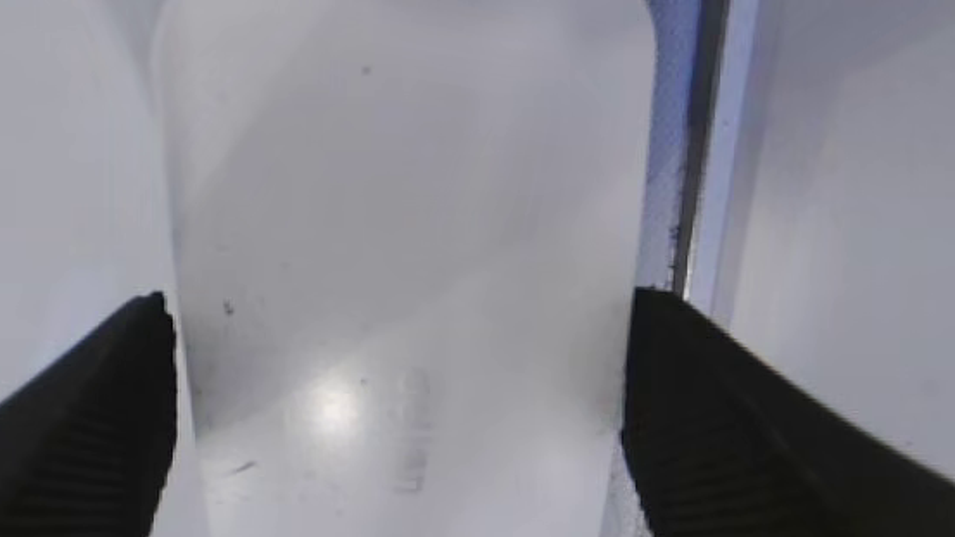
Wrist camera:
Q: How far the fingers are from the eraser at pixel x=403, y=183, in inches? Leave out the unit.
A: 1.0
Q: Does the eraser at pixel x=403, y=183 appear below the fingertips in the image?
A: no
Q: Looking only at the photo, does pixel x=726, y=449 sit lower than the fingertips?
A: yes
